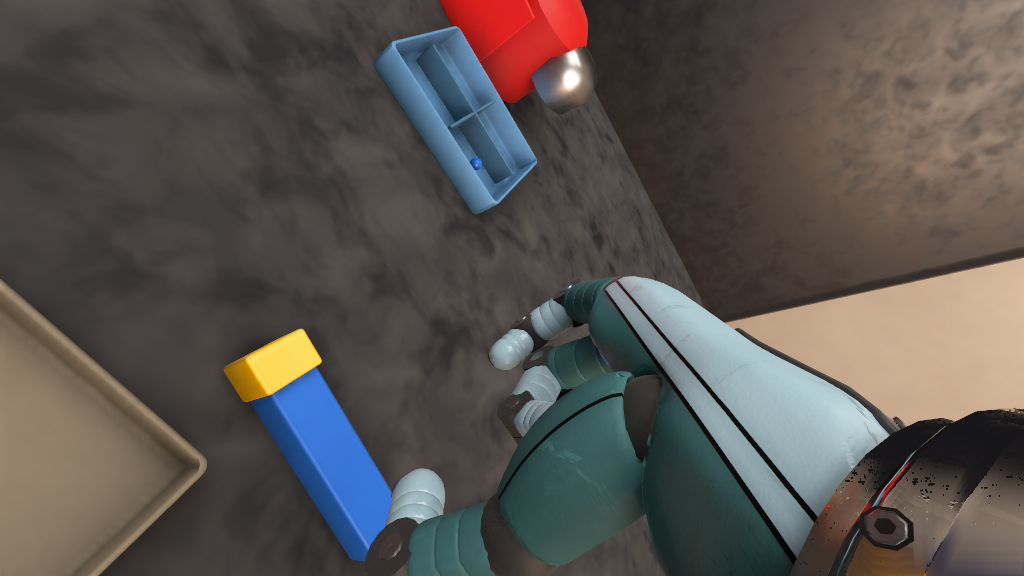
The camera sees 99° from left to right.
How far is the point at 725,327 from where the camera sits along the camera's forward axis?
89 mm

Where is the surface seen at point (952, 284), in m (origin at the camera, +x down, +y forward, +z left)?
(-0.010, 1.221, -1.229)

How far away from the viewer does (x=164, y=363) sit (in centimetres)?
21.2

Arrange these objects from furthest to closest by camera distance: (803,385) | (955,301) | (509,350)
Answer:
1. (955,301)
2. (509,350)
3. (803,385)

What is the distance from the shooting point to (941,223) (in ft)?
2.950

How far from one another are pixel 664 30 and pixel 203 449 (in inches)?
40.14

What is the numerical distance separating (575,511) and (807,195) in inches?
44.05

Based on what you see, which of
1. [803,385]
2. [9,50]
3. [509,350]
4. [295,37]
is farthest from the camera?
[295,37]

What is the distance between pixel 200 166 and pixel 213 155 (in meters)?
0.011

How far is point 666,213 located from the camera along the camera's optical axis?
1.107m

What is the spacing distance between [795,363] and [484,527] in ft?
0.221

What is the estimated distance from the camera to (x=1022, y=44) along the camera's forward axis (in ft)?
2.360

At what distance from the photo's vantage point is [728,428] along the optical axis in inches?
2.44

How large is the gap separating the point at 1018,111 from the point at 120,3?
122.8 cm

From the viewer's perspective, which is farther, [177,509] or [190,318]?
[190,318]

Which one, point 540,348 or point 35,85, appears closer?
point 540,348

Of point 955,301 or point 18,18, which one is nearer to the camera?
point 18,18

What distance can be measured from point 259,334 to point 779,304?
47.87 inches

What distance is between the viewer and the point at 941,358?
134.5 centimetres

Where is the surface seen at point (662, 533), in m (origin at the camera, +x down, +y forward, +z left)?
(0.037, 0.065, -0.022)

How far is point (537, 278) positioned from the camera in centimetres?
48.4

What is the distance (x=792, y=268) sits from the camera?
1.065 m

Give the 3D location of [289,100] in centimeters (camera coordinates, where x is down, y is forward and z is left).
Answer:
(-13.1, 30.6, 15.5)
